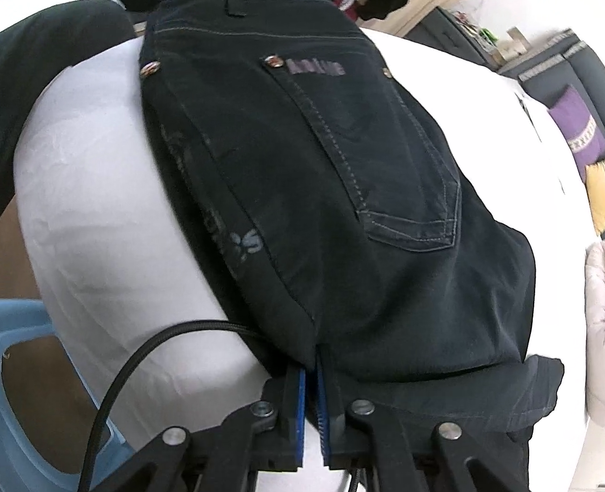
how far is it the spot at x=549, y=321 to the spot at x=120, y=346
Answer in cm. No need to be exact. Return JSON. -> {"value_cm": 56}
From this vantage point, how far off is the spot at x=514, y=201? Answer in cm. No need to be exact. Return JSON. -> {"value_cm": 36}
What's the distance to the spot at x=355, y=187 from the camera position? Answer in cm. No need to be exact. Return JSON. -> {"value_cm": 16}
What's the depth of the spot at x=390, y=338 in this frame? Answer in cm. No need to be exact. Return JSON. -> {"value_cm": 14}
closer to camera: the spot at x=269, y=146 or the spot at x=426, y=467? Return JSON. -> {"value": "spot at x=426, y=467"}
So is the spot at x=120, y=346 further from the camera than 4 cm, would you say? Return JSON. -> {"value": true}
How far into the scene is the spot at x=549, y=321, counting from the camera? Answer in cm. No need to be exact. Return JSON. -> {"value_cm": 34}
